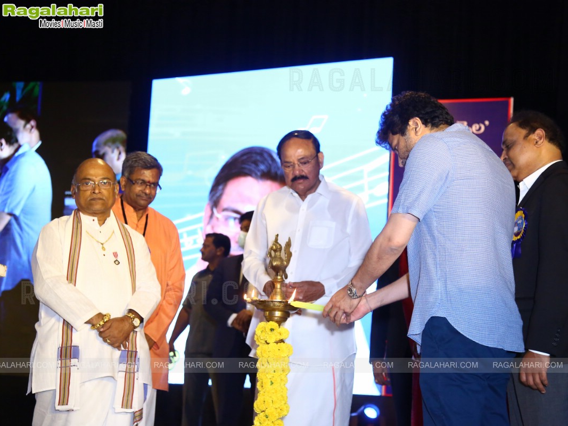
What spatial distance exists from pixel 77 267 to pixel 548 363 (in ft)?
7.07

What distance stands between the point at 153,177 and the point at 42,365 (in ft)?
5.45

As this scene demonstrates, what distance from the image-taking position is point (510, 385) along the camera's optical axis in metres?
2.56

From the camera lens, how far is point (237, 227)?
18.2 feet

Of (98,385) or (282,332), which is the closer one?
(282,332)

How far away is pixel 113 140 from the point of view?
252 inches

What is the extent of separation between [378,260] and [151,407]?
1.68 metres

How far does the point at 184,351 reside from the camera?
5196mm

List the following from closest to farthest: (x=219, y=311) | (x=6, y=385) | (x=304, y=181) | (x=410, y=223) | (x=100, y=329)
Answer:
(x=410, y=223)
(x=100, y=329)
(x=304, y=181)
(x=219, y=311)
(x=6, y=385)

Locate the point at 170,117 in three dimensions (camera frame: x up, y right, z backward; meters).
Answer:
(0.93, -1.11, -5.94)

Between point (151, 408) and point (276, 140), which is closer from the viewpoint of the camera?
point (151, 408)

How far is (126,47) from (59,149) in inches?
51.7

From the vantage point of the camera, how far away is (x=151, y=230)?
4.11 meters

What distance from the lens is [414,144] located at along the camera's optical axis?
2.53m

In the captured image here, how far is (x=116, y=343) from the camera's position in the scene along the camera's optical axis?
2917 millimetres

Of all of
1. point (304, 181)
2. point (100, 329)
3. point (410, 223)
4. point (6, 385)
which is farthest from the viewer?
point (6, 385)

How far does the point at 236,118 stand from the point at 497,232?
3.85m

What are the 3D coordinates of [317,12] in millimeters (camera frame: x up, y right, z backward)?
(1888, 316, -5744)

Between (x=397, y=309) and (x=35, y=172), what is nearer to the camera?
(x=397, y=309)

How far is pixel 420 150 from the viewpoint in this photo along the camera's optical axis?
2234 mm

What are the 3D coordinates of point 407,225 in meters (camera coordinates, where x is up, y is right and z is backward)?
(-0.05, 0.45, -2.21)

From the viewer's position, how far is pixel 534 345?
234cm

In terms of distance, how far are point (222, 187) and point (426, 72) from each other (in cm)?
208
